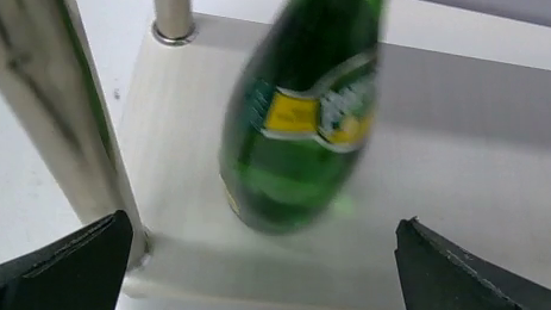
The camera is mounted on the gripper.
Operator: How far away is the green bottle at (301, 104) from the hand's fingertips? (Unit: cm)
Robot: 4.6 centimetres
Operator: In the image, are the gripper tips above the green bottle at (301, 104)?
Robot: no
